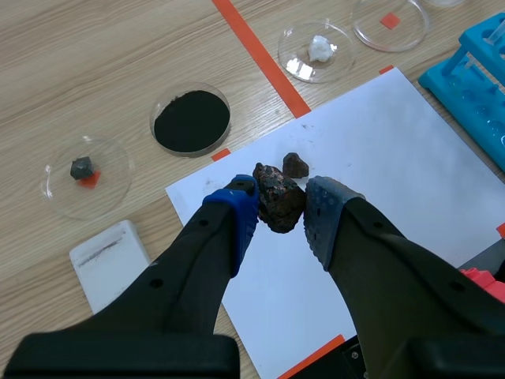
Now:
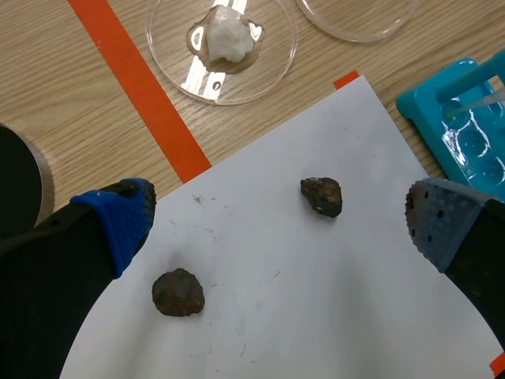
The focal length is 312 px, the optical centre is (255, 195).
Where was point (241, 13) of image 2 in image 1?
[327, 39]
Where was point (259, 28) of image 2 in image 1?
[335, 46]
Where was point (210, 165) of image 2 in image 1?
[310, 110]
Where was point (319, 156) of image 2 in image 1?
[371, 107]
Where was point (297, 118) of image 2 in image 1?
[358, 88]
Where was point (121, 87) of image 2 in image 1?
[264, 75]
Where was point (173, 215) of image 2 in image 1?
[290, 133]
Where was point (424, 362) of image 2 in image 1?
[447, 222]
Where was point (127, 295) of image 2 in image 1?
hidden
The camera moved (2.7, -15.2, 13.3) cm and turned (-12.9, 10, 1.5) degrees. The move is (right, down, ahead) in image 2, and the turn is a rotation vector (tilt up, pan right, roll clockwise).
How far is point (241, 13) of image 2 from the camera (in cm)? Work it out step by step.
In image 1: (327, 39)
Lens distortion: small
Corrected for the turn = (327, 39) rotated by (12.9, -10, -1.5) degrees = (272, -58)
Parallax in y = -58 - 13 = -71 px
Pixels from centre = -58 - 195 = -253 px
Depth = (focal length * move down - pixels from centre * move ahead) / parallax = (312 * (-15.2) - (-253) * 13.3) / (-71) = (-4742.4 - (-3364.9)) / (-71) = -1377.5 / (-71) = 19.4 cm
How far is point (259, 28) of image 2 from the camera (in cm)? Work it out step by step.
In image 1: (335, 46)
Lens distortion: small
Corrected for the turn = (335, 46) rotated by (12.9, -10, -1.5) degrees = (281, -48)
Parallax in y = -48 - 28 = -76 px
Pixels from centre = -48 - 195 = -243 px
Depth = (focal length * move down - pixels from centre * move ahead) / parallax = (312 * (-15.2) - (-243) * 13.3) / (-76) = (-4742.4 - (-3231.9)) / (-76) = -1510.5 / (-76) = 19.9 cm
